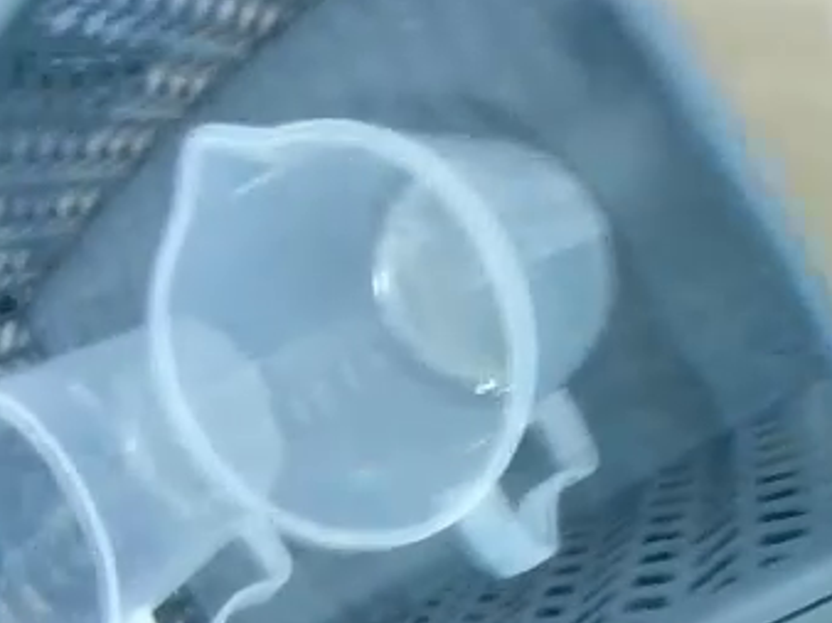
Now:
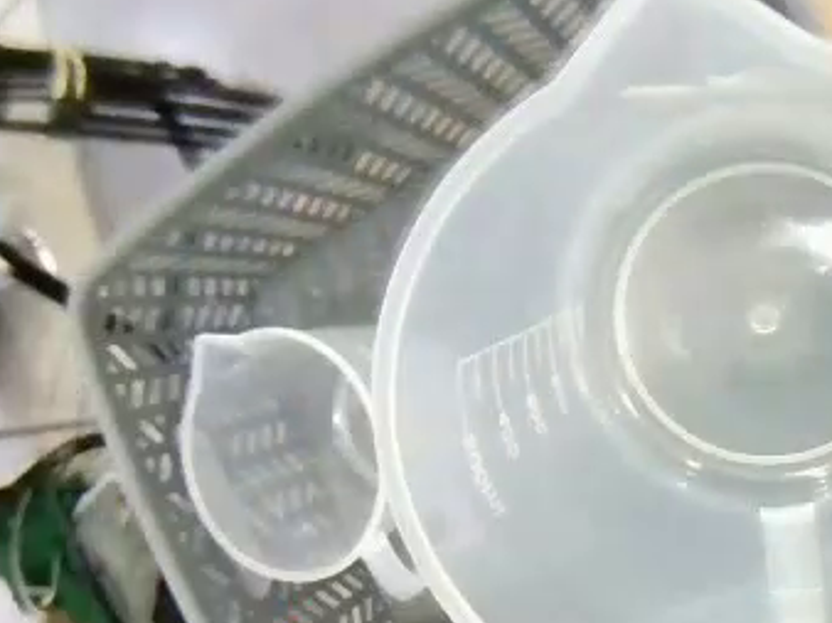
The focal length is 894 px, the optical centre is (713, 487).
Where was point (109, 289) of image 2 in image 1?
out of view
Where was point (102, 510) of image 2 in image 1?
hidden
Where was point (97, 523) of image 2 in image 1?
hidden
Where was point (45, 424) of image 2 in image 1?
out of view
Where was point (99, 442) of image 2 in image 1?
hidden
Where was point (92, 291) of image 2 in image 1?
out of view
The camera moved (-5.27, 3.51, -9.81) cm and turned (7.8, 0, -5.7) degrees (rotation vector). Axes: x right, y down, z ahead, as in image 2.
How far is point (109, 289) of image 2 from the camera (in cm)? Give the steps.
In image 1: out of view, so can't triangulate
Depth ≈ 30.3 cm
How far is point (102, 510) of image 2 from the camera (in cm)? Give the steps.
In image 1: hidden, so can't triangulate
Depth ≈ 130.6 cm
